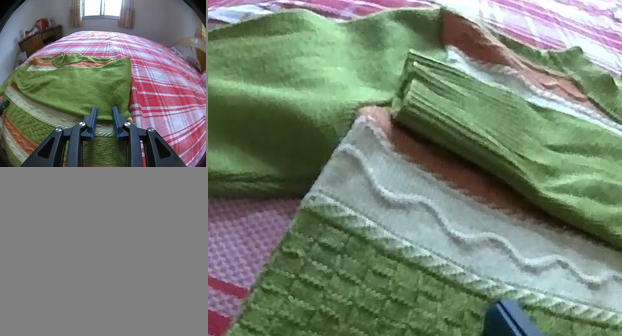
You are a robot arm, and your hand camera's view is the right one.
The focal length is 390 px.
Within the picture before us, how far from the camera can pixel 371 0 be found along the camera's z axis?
307 millimetres

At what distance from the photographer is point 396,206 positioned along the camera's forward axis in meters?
0.121

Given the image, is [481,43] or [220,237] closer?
[220,237]

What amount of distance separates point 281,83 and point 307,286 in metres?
0.100

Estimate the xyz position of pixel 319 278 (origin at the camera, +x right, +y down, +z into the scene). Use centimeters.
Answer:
(-2.4, 2.9, 9.5)

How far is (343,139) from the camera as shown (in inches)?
5.29

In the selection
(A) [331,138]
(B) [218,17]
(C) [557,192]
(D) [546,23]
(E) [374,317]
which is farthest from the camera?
(D) [546,23]

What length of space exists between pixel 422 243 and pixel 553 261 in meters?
0.050

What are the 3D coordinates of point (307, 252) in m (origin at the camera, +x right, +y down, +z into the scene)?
(-0.028, 0.022, 0.098)

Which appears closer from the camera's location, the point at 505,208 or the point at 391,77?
the point at 505,208

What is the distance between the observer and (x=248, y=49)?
0.183 meters

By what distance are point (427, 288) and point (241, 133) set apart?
88mm

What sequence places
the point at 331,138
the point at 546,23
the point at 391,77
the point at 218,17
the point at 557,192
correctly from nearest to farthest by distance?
the point at 331,138 < the point at 557,192 < the point at 391,77 < the point at 218,17 < the point at 546,23

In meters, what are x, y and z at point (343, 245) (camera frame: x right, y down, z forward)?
(-0.019, 0.021, 0.104)

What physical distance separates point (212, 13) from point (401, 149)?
7.24 inches

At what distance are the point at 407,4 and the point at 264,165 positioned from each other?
243 mm

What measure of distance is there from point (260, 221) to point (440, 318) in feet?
0.209

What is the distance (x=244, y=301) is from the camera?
0.280ft

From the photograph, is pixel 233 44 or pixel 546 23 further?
pixel 546 23

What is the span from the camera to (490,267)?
4.71 inches

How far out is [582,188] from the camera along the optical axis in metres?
0.164

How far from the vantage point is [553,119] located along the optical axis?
208 mm

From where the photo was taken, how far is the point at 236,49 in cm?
18.4
